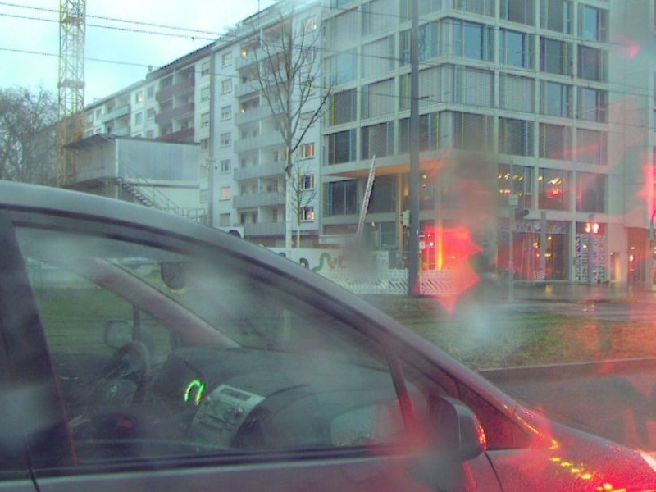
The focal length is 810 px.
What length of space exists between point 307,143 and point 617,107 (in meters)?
26.5

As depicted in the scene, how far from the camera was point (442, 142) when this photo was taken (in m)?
56.5

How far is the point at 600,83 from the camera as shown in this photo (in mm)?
66676

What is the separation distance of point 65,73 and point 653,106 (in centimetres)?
4763

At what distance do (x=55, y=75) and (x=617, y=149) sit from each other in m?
45.7

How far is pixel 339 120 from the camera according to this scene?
65.6 metres

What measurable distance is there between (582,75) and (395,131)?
1612 centimetres

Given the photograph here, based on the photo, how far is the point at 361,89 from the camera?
63.6 meters

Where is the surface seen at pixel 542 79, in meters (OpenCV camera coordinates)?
(15.60, -11.89, 62.43)

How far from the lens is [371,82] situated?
62.6 metres

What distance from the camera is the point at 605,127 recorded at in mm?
66906

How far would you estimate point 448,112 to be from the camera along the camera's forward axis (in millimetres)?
57076

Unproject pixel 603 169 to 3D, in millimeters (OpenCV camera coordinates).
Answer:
(21383, -5810, 66961)

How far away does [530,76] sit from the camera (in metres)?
61.8

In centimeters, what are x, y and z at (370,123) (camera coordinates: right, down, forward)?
(302, -904, 6287)

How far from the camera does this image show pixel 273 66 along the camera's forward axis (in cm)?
1162
